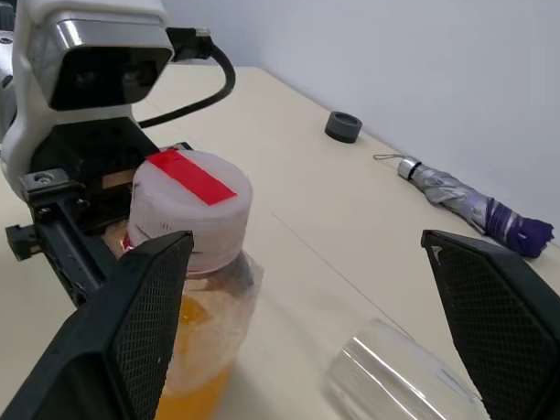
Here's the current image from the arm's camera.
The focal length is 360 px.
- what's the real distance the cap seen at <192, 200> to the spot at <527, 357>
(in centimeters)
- The straight-line distance between the cap seen at <192, 200> and the spot at <527, 357> is 9.3 cm.
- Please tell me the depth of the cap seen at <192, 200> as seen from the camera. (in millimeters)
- In camera coordinates, the cap seen at <192, 200> has a depth of 115 mm.
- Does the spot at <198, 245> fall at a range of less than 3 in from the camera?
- No.
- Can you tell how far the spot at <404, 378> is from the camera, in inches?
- The spot at <404, 378> appears at a camera distance of 8.8 in.
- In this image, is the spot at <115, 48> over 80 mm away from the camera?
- Yes.
